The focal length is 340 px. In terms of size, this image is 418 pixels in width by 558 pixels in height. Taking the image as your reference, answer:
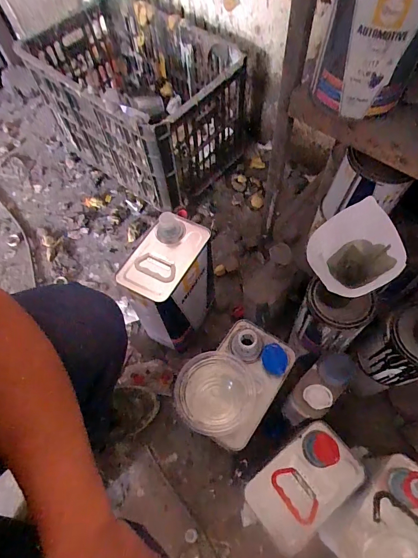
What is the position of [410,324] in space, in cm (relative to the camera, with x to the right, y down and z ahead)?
(31.3, 7.0, 51.6)

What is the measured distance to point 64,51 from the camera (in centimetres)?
89.9

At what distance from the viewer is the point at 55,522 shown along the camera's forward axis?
279mm

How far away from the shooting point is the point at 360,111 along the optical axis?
0.412m

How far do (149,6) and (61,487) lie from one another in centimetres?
97.7

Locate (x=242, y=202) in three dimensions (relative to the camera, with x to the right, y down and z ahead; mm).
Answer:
(96, -214, 968)

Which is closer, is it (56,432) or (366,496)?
(56,432)

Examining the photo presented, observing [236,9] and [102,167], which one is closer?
[236,9]

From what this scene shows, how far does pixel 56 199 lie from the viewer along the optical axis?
0.978 metres

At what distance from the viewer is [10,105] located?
3.828 feet

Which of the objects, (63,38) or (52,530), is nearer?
(52,530)

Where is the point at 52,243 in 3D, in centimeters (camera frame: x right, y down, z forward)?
(-40.5, -9.1, 90.1)

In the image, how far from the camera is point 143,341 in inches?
31.25

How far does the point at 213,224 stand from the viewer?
0.946m

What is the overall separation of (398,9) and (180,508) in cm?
78.7

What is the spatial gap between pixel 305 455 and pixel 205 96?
2.435ft

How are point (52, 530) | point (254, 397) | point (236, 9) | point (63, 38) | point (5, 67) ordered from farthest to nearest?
point (5, 67), point (63, 38), point (236, 9), point (254, 397), point (52, 530)

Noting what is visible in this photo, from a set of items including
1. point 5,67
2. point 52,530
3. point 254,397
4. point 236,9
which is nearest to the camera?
point 52,530

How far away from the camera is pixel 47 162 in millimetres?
1039

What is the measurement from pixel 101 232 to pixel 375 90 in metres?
0.720

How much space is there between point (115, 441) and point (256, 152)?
0.868 metres

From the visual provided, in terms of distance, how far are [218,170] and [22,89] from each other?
2.400 ft

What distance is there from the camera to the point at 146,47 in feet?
3.096
